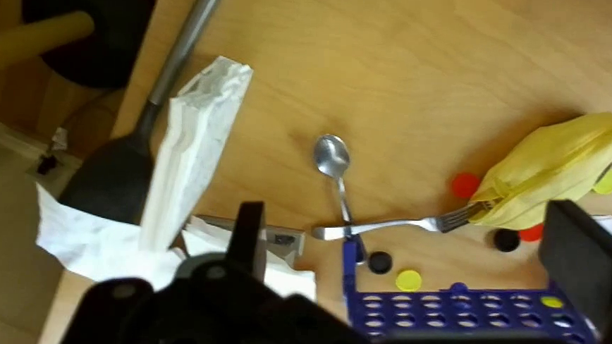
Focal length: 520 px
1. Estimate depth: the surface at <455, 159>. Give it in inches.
23.9 in
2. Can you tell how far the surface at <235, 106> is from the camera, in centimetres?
58.8 cm
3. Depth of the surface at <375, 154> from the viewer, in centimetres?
61.6 cm
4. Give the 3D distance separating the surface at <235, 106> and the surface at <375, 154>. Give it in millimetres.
174 mm
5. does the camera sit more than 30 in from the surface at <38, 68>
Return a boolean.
true
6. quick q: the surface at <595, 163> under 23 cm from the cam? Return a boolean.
false
